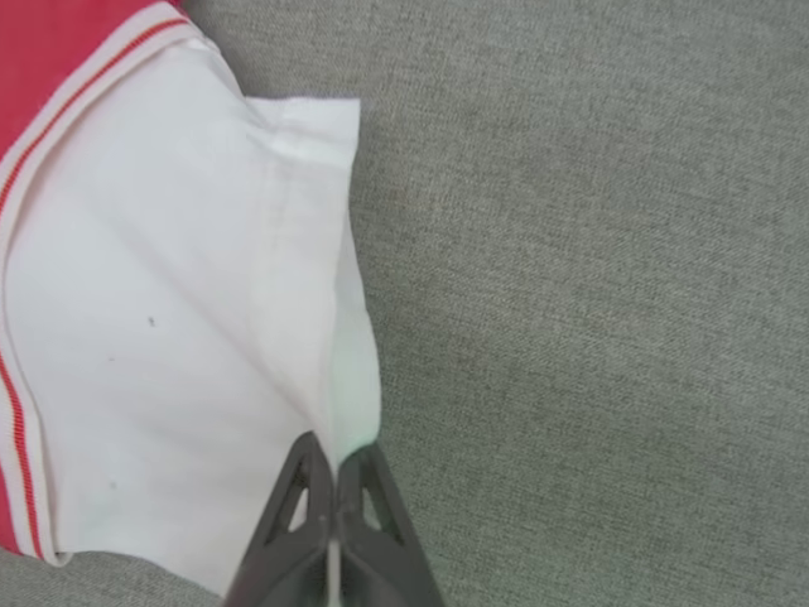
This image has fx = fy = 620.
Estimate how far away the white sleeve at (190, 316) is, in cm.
15.7
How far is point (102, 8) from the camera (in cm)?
16.1
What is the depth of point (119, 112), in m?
0.151
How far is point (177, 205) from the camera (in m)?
0.147
